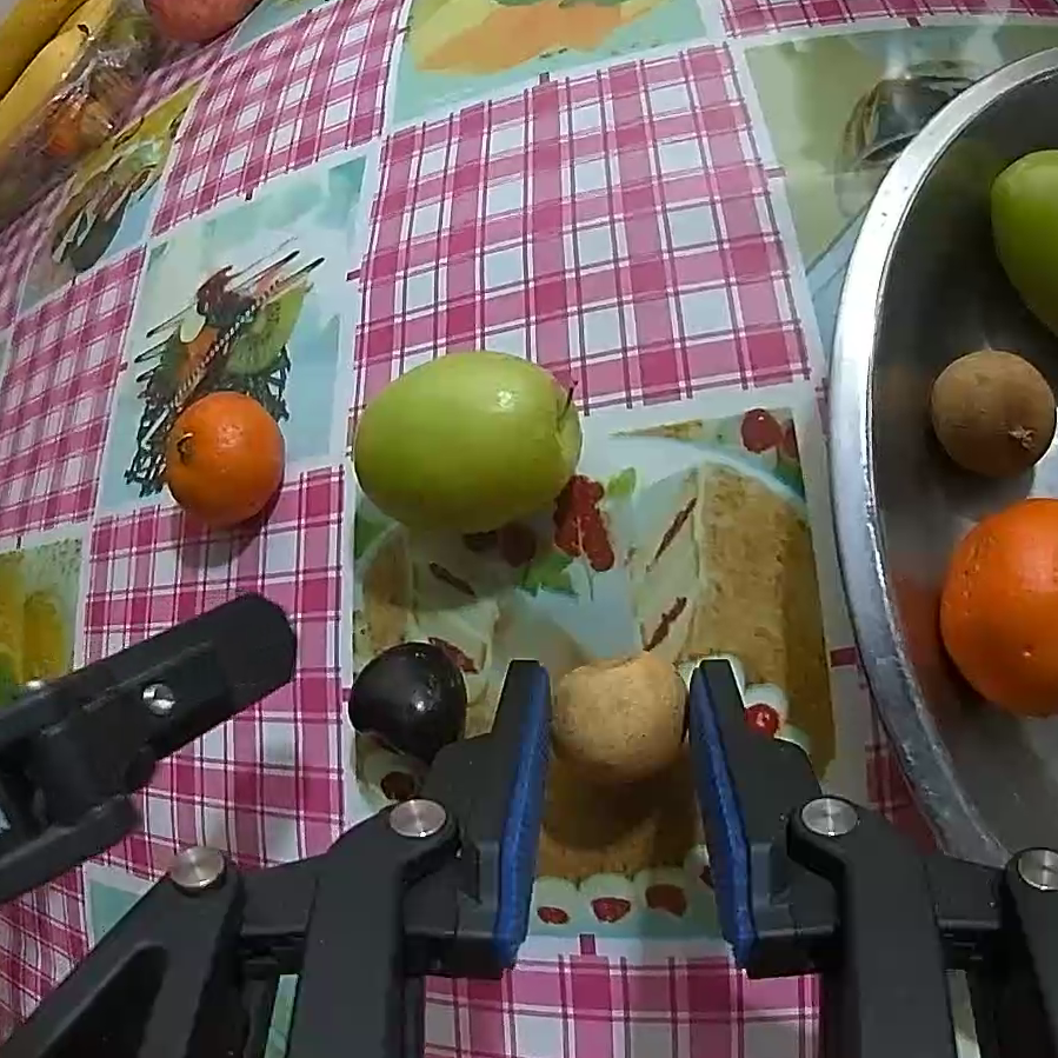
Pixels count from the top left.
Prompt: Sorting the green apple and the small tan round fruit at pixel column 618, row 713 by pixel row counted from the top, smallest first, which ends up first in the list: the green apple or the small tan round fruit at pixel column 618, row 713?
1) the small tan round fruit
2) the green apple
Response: 2) the green apple

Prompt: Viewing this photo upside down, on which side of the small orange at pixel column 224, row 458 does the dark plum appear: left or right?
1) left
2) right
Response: 1) left

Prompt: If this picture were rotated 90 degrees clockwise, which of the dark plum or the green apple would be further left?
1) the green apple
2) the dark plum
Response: 2) the dark plum

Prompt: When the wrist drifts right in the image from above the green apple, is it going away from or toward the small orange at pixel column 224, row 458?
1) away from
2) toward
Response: 1) away from

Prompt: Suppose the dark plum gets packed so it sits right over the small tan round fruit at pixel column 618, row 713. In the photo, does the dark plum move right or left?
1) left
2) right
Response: 2) right

